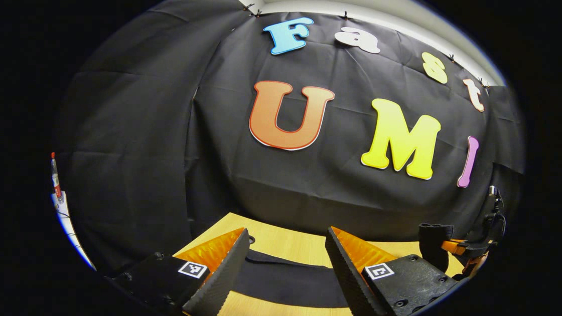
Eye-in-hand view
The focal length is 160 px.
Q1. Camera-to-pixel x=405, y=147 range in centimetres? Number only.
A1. 46.8

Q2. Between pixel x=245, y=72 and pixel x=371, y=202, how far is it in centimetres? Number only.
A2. 81.0

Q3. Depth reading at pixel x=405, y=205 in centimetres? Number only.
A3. 46.3

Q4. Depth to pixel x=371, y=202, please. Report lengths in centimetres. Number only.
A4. 49.4

